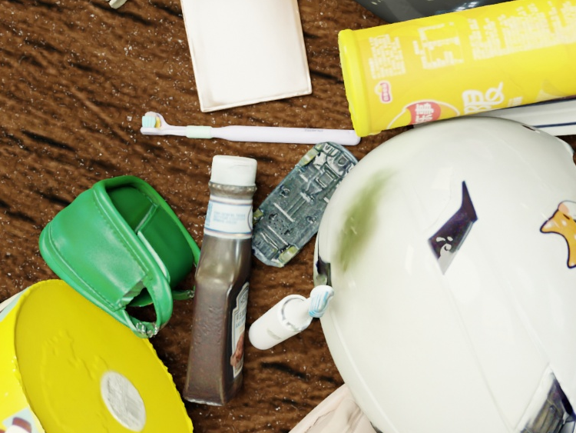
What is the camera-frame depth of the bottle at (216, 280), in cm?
57.3
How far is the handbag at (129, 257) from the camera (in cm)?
55.9
